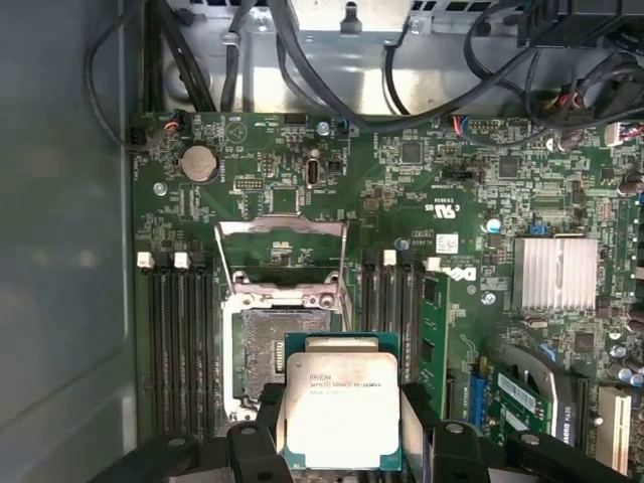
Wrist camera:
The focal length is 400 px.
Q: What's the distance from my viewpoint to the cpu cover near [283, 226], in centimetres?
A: 23.5 centimetres
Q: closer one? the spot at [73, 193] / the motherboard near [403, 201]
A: the spot at [73, 193]
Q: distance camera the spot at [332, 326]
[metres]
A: 0.236 metres
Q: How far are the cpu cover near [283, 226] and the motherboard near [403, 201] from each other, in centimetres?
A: 7.2 centimetres
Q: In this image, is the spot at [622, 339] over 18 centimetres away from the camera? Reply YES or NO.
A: YES
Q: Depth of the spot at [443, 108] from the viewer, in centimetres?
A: 22.3 centimetres
